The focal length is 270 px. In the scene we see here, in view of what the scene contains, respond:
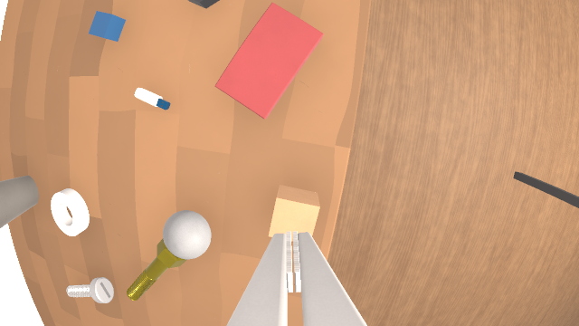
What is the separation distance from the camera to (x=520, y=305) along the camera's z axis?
135.3cm

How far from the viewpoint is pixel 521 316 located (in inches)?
54.36

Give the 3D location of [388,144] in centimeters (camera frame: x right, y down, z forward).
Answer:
(43.4, -8.1, 114.4)

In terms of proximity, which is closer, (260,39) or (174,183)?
(260,39)

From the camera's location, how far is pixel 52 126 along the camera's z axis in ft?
0.875

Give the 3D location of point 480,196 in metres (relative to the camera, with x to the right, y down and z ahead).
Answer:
(0.997, 0.172, 1.179)

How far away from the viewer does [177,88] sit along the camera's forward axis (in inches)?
9.97

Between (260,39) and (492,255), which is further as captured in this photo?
(492,255)

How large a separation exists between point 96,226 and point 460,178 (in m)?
1.398

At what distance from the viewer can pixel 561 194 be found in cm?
78.5

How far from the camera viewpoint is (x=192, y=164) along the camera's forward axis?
10.62 inches

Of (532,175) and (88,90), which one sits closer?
(88,90)

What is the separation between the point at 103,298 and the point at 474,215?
1542 millimetres

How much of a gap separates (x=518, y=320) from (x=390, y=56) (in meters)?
2.252

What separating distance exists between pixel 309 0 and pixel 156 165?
0.231 meters

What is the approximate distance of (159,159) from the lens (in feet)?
0.886

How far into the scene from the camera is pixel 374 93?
3.607ft
